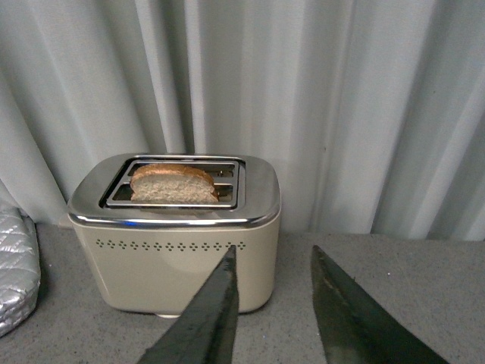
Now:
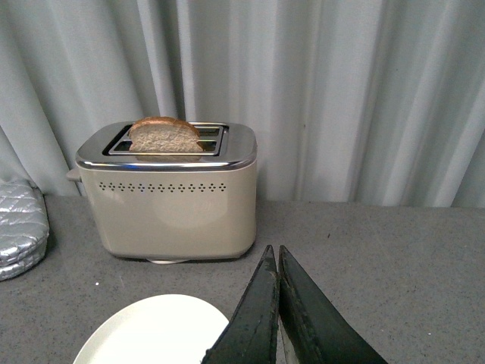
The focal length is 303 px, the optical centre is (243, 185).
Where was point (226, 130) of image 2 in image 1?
[242, 168]
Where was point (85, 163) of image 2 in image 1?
[78, 218]
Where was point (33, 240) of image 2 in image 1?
[22, 294]
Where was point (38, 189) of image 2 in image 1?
[29, 218]
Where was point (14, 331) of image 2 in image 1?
out of view
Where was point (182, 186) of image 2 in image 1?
[194, 245]
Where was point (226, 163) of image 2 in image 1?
[247, 219]
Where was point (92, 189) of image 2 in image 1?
[87, 244]
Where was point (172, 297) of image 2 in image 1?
out of view
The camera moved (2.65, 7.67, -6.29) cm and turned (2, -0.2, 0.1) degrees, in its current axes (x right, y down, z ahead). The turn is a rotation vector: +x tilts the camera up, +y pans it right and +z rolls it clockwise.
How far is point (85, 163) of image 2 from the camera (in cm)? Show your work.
Same point in image 1: (78, 218)
Lens distortion: small
With the camera's turn undone = (78, 218) rotated by (-2, 0.2, -0.1) degrees = (79, 229)
Shift in y = 229 − 163 = 66 px
Pixels from centre = 229 − 185 = 44 px
Depth = (focal length × move down − pixels from centre × move ahead) / shift = (303 × 7.67 − 44 × (-6.29)) / 66 = (2324.01 − (-276.76)) / 66 = 2600.77 / 66 = 39.4 cm
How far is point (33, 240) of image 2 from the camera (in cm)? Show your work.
Same point in image 1: (22, 294)
Lens distortion: small
With the camera's turn undone = (22, 294) rotated by (-2, 0.2, -0.1) degrees = (21, 306)
Shift in y = 306 − 240 = 66 px
Pixels from centre = 306 − 185 = 121 px
Depth = (focal length × move down − pixels from centre × move ahead) / shift = (303 × 7.67 − 121 × (-6.29)) / 66 = (2324.01 − (-761.09)) / 66 = 3085.1 / 66 = 46.7 cm
